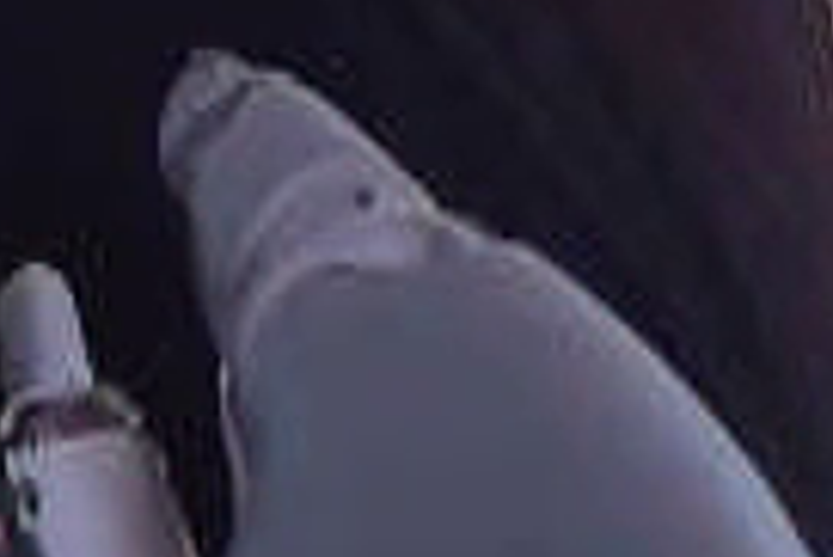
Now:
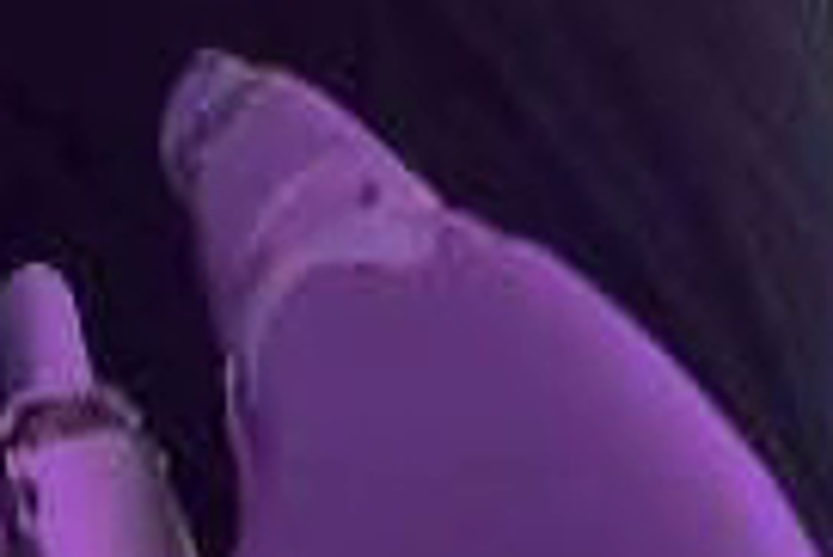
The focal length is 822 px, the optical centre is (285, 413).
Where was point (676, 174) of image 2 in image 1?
[666, 180]
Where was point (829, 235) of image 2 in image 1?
[821, 241]
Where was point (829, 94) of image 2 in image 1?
[819, 99]
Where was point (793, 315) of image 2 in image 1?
[784, 319]
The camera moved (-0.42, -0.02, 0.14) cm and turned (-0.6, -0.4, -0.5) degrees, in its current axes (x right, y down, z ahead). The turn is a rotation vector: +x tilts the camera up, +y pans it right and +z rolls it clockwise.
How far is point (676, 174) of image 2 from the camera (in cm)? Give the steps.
Match in image 1: (666, 180)
Lens distortion: too large to triangulate
Estimated depth ≈ 126.5 cm
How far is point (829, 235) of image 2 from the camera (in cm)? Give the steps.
Match in image 1: (821, 241)
Lens distortion: too large to triangulate
Estimated depth ≈ 170.7 cm
